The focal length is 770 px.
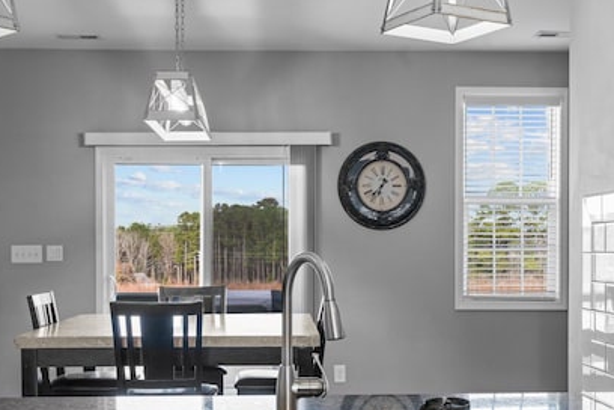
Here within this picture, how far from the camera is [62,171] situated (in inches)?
212

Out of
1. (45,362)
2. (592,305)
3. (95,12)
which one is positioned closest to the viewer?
(592,305)

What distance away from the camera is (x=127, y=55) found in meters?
5.45

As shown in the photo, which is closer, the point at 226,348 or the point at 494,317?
the point at 226,348

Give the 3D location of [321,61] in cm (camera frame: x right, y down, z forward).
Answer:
(10, -101, 549)

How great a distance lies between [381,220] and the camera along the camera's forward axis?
17.8ft

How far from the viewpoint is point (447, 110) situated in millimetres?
5504

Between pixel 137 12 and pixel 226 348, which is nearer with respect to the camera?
pixel 226 348

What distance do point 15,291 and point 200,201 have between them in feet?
4.70

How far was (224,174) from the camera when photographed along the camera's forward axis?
5495mm

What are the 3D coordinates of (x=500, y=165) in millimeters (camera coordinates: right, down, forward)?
(1376, -282, 5540)

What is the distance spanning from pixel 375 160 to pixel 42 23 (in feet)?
7.74

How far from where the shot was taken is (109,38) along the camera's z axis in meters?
5.13

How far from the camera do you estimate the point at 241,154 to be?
215 inches

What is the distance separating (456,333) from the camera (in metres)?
5.43

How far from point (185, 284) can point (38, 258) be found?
1037 mm

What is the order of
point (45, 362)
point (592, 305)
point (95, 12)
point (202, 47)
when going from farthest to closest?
point (202, 47), point (95, 12), point (45, 362), point (592, 305)

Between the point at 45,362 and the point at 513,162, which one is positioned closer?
the point at 45,362

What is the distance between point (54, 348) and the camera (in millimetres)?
3328

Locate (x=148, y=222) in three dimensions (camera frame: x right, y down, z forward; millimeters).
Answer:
(-1132, 124, 5466)

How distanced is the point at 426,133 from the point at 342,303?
134cm

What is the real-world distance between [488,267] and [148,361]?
9.91 ft

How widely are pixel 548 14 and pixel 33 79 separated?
3429mm
